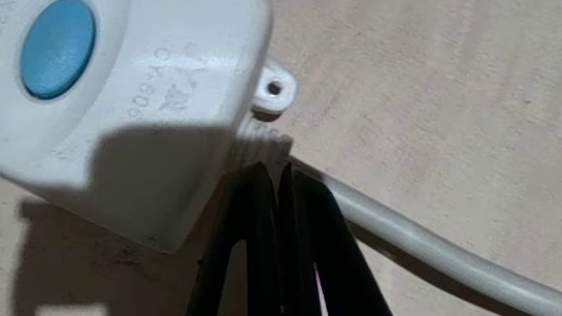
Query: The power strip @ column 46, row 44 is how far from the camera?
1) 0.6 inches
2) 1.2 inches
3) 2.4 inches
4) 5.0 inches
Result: 4
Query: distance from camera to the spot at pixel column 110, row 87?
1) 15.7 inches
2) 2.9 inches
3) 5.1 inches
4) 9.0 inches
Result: 3
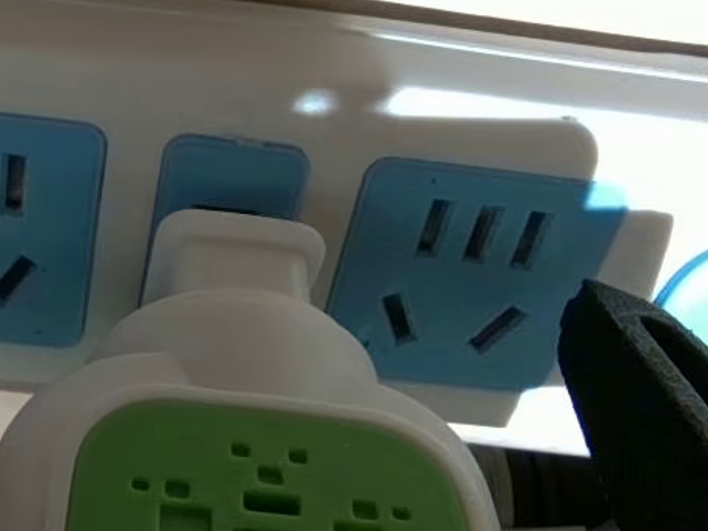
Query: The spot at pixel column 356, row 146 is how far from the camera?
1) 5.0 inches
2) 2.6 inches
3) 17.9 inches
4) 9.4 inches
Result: 1
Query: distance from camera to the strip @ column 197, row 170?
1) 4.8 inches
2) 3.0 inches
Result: 1
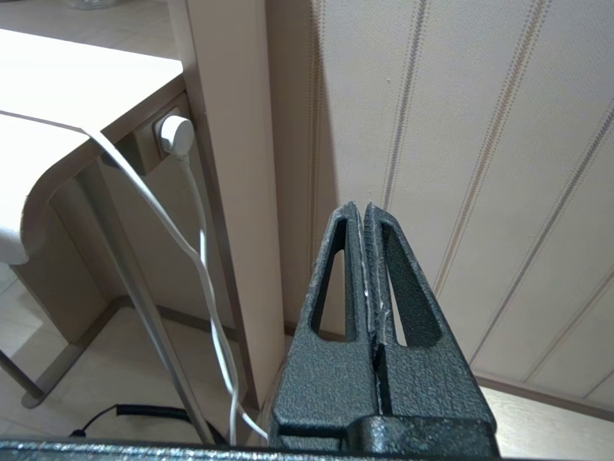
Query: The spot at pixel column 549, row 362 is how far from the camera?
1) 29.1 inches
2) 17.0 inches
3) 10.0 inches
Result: 1
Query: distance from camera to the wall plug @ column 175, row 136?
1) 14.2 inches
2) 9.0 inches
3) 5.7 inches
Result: 1
